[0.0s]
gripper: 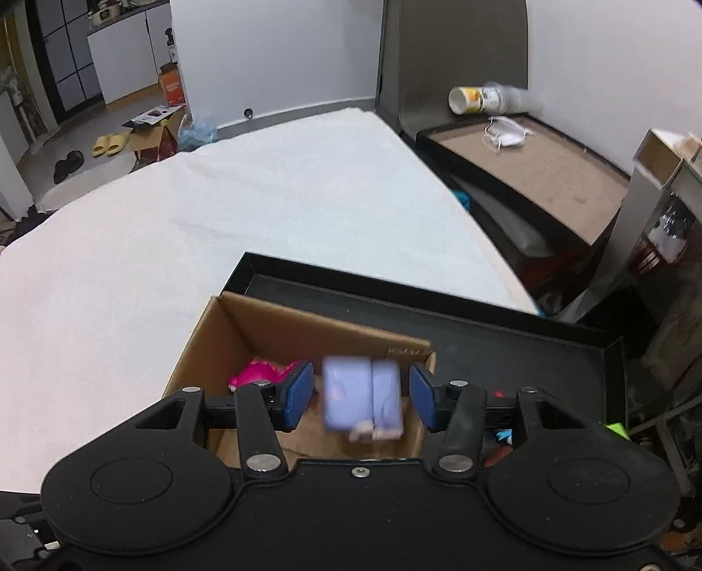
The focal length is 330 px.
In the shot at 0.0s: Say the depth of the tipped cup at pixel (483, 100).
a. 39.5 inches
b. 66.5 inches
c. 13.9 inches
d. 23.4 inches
d
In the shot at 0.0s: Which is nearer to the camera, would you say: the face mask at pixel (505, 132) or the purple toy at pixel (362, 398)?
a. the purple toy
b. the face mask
a
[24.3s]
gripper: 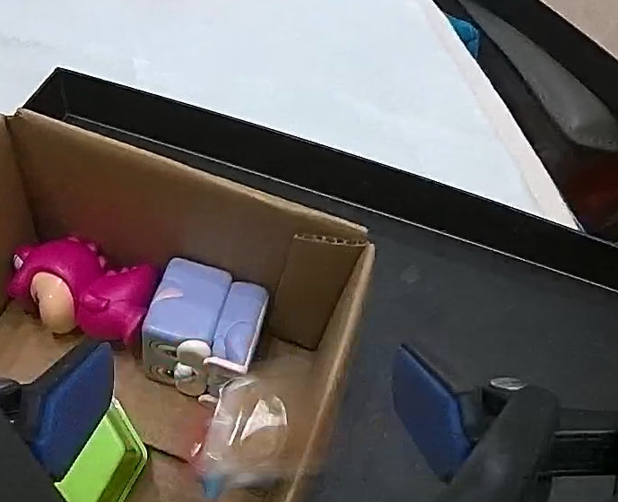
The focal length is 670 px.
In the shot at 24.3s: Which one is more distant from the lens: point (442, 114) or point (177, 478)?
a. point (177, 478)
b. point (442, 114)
b
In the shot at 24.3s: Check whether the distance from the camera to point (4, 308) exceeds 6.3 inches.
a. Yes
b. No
a
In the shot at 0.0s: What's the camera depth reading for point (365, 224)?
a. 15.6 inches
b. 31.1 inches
a
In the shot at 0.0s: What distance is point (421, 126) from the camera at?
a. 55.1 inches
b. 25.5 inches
b
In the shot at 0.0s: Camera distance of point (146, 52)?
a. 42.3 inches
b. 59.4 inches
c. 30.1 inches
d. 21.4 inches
b
